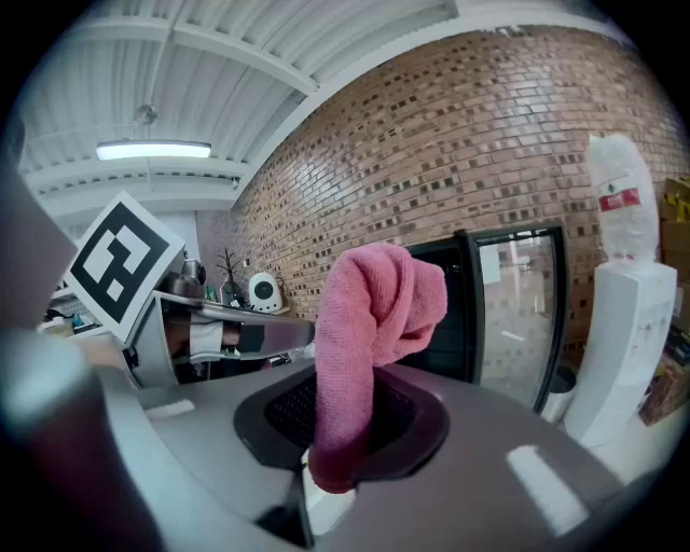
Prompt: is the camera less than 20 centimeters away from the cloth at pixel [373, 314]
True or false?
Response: true

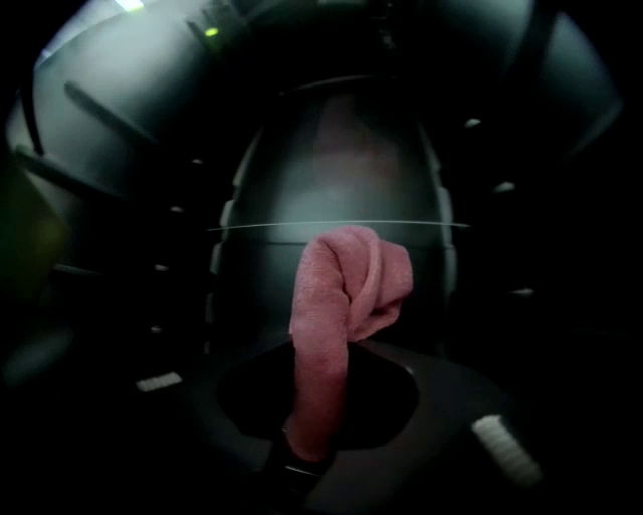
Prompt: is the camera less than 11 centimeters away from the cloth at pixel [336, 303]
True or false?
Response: true

